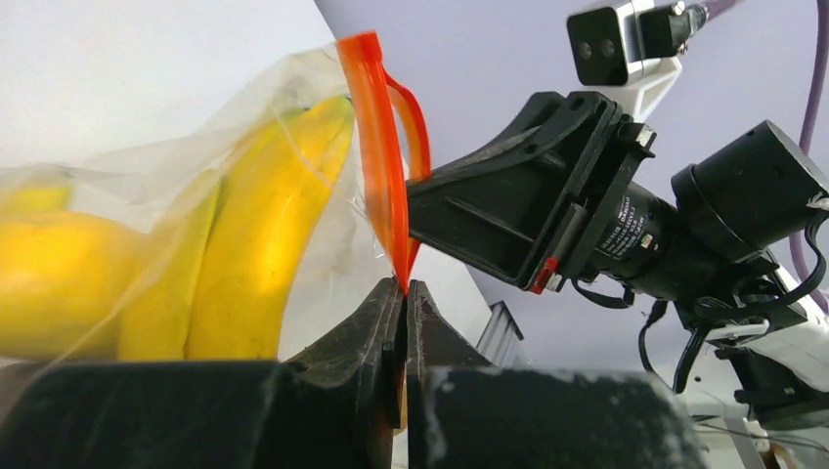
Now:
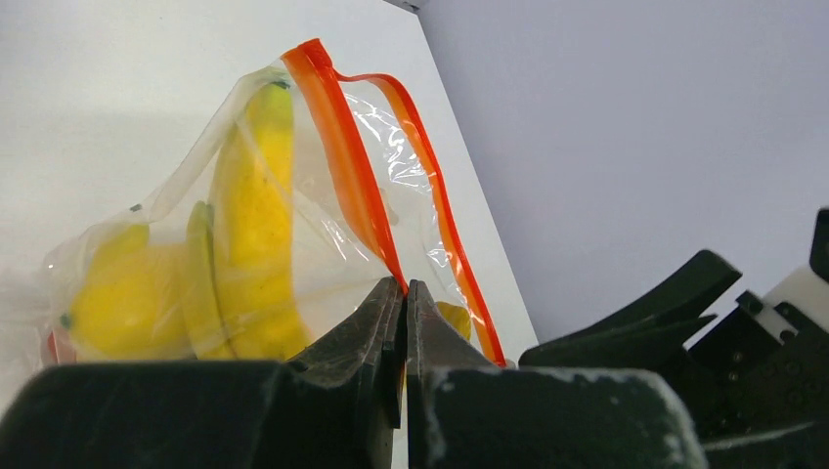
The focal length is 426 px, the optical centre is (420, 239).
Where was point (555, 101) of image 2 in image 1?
[457, 56]
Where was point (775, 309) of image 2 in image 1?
moved
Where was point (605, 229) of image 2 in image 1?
hidden
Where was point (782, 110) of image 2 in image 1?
hidden
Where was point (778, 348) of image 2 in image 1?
moved
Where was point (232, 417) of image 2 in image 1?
on the gripper
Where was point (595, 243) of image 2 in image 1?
hidden
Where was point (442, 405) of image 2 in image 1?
on the gripper
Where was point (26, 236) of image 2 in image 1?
out of view
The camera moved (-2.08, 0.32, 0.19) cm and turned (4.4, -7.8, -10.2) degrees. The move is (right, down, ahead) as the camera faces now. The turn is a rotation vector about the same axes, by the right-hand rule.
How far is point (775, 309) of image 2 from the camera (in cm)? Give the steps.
Same point in image 1: it moved, so can't triangulate
Estimated depth ≈ 20.2 cm
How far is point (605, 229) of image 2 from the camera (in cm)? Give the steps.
Same point in image 1: hidden, so can't triangulate
Estimated depth ≈ 68.5 cm
